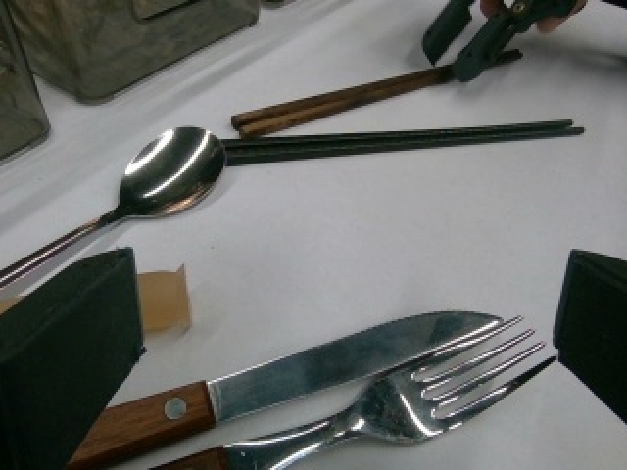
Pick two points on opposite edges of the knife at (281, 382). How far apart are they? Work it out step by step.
Physical size ≈ 1.3 cm
Opposite edges: (274, 360), (288, 401)
Apparent size = √((288 − 274)² + (401 − 360)²) = 43 px
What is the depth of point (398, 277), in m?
0.171
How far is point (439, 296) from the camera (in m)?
0.167
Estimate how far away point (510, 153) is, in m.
0.241
